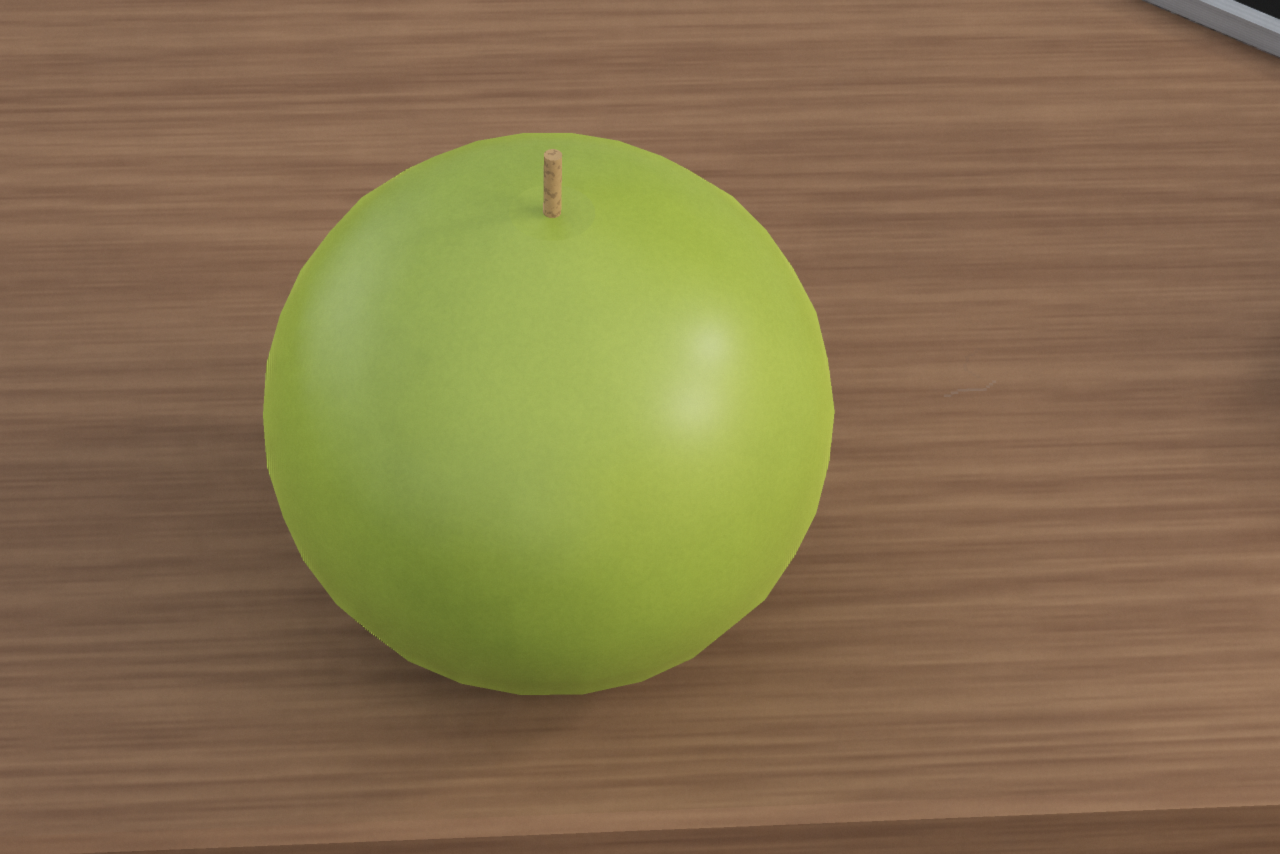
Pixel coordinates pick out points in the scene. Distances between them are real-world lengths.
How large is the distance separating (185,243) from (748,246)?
0.138 metres

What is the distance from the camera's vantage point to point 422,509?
41.5cm

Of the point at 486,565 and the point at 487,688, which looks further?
the point at 487,688

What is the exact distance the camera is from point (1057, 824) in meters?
0.454

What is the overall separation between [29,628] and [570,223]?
11.2cm

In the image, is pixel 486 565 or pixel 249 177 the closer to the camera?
pixel 486 565

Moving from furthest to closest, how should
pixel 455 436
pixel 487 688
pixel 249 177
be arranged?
pixel 249 177
pixel 487 688
pixel 455 436

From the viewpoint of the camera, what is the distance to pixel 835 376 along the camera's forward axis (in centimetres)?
51.5

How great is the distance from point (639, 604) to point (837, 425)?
0.094 meters

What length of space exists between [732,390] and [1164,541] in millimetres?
103

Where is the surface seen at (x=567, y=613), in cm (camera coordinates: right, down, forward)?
(-1.0, 2.6, 42.1)

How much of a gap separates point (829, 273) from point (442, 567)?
139mm

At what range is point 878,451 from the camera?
50.3 centimetres

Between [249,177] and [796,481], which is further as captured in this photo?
[249,177]

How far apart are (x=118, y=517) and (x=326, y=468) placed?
0.246 feet

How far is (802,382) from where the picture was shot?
1.416 feet

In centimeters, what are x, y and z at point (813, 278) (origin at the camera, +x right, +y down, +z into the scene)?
(3.0, -2.6, 53.3)

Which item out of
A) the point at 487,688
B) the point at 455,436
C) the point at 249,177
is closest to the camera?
the point at 455,436

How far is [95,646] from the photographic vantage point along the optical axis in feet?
1.531

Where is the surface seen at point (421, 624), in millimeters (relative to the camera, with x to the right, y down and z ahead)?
(-30, 27, 427)

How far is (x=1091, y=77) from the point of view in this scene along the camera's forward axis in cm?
57.7

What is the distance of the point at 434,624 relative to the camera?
0.426 metres

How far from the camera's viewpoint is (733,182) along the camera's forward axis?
1.809ft
